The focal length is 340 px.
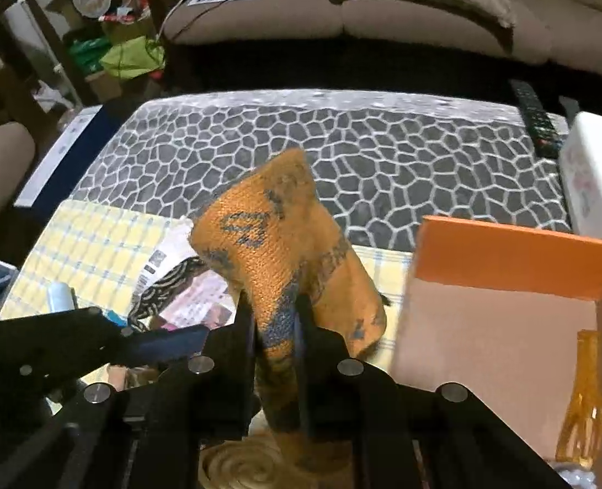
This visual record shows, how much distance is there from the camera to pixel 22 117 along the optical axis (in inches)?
26.74

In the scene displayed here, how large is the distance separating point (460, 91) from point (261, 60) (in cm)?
62.7

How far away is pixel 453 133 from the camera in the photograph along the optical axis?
426mm

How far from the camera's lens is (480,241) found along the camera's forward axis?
25.5 centimetres

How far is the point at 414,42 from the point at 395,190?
633 mm

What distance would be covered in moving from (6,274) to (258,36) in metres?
0.938

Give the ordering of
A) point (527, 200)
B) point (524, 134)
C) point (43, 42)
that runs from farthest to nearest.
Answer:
point (43, 42), point (524, 134), point (527, 200)

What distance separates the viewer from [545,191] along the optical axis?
14.03 inches

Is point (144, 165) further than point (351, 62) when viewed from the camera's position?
No

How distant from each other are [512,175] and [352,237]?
23.6 centimetres

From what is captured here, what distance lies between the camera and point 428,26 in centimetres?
70.8

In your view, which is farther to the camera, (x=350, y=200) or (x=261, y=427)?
(x=350, y=200)

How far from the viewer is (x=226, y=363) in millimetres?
82

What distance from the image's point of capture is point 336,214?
0.383 meters

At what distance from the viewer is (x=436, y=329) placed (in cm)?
29.4

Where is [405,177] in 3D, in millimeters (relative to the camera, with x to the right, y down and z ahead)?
(130, -80, 398)

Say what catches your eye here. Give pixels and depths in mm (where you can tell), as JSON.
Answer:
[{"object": "open orange box", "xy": [523, 259], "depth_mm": 255}, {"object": "amber bottle", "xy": [581, 397]}, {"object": "remote", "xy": [537, 116], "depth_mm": 400}, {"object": "yellow check cloth", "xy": [99, 243], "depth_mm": 407}, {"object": "orange sock", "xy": [281, 232]}]

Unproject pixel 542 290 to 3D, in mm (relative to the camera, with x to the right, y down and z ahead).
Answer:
(247, 53, 282)
